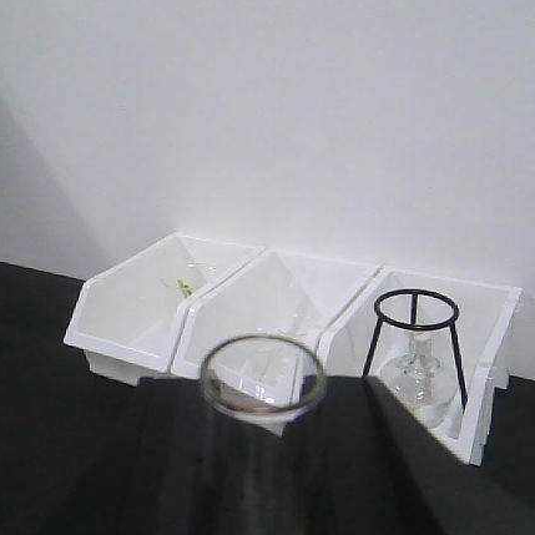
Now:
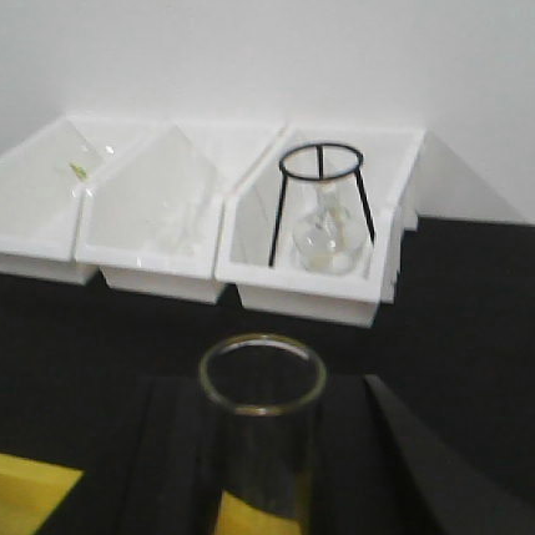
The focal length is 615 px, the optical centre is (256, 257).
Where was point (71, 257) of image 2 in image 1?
[168, 369]
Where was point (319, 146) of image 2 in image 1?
[415, 293]
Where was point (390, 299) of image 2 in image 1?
[478, 462]
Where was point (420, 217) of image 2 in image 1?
[511, 376]
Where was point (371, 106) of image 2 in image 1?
[467, 261]
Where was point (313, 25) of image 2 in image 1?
[418, 183]
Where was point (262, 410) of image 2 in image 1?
moved
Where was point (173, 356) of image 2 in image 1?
hidden
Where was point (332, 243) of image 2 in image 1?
[420, 393]
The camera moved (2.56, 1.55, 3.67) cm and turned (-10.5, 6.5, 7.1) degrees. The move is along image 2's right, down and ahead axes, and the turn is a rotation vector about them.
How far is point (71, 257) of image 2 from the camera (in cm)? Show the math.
In image 1: (168, 369)
Lens distortion: small
Without the rotation = (168, 369) rotated by (10.5, -6.5, -7.1) degrees = (105, 271)
Disparity in x = 105 - 71 = 34 px
Pixels from centre = 105 - 256 = -151 px
Depth = (focal length * move right - pixels from centre * move ahead) / disparity = (615 * 2.56 - (-151) * 3.67) / 34 = (1574.4 - (-554.17)) / 34 = 2128.57 / 34 = 62.6 cm
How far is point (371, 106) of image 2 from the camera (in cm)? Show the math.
In image 1: (467, 261)
Lens distortion: small
Without the rotation = (467, 261) rotated by (10.5, -6.5, -7.1) degrees = (387, 127)
Disparity in y = 127 - 106 = 21 px
Pixels from centre = 127 - 257 = -130 px
Depth = (focal length * move down - pixels from centre * move ahead) / disparity = (615 * 1.55 - (-130) * 3.67) / 21 = (953.25 - (-477.1)) / 21 = 1430.35 / 21 = 68.1 cm
